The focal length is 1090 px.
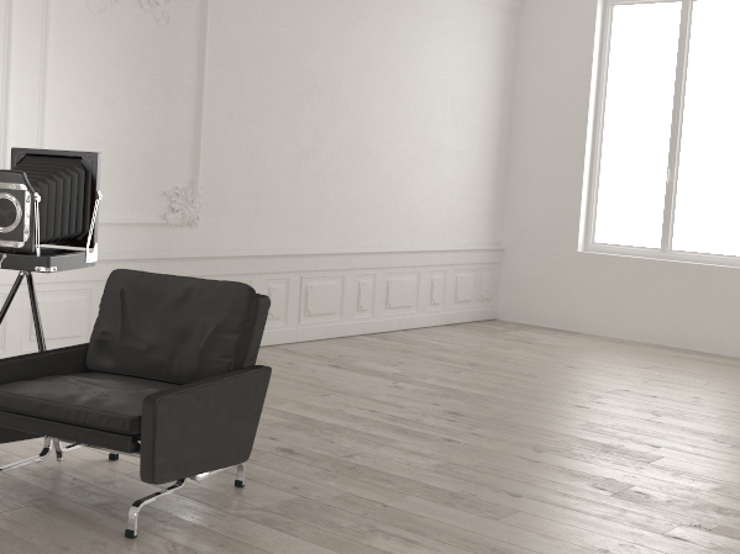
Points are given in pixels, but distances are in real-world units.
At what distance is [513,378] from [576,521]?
3505 mm

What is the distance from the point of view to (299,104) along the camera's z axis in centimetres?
914

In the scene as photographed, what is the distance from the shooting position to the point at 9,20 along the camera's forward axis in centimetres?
684

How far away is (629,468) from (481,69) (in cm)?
612

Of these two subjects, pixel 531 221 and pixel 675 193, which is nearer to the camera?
pixel 675 193

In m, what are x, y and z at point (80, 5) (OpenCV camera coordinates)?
(-1.97, -1.85, 7.28)

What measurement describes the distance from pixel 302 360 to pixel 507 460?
2903 millimetres

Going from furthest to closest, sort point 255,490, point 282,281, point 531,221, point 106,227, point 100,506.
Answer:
point 531,221 > point 282,281 > point 106,227 > point 255,490 > point 100,506

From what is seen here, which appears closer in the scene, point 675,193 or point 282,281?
point 282,281

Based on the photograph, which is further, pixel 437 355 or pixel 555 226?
pixel 555 226

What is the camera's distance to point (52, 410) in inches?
171

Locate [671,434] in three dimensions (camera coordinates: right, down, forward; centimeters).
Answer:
(185, 97, 692)

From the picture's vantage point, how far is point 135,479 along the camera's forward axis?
508cm

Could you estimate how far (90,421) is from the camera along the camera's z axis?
4263 mm

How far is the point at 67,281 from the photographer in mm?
7433

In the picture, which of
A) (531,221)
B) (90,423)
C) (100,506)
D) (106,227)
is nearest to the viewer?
(90,423)

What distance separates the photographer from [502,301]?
471 inches

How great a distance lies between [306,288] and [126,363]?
14.7 ft

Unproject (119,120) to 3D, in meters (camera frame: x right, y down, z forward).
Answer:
(-1.79, -1.12, 7.65)

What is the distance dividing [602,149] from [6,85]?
6.50 metres

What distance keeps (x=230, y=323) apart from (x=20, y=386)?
964 mm

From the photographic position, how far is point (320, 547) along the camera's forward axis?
14.4 feet

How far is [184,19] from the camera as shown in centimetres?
803
